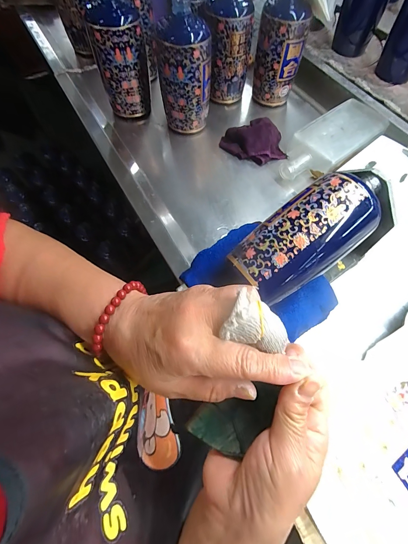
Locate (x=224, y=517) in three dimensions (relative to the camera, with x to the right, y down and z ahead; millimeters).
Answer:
(14, 153, 200)

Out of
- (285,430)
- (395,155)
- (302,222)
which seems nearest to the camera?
(285,430)

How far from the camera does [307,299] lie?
32.1 cm

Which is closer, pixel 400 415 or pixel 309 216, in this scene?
pixel 309 216

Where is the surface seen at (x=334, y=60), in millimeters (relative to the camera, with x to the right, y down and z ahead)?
(285, -461, 553)

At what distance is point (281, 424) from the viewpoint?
7.56 inches

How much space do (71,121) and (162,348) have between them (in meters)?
1.352

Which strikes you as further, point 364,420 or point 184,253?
point 184,253

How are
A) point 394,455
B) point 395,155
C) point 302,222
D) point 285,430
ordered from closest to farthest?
1. point 285,430
2. point 302,222
3. point 394,455
4. point 395,155

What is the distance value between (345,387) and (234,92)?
1.729 ft

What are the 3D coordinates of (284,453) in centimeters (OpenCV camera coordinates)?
(5.0, 10.8, 18.5)

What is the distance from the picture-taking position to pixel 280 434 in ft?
0.624

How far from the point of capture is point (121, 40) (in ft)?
1.278

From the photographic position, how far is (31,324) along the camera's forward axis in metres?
0.232

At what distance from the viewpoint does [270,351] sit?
19.6cm

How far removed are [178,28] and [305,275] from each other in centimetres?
37.5

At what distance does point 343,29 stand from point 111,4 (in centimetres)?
49.2

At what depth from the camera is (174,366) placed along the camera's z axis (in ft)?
0.625

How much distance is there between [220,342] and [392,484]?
25.9 cm

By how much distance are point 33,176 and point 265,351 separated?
110.9 centimetres

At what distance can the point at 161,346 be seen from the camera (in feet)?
0.636

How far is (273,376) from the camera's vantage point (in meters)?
0.190

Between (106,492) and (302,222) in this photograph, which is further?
(302,222)
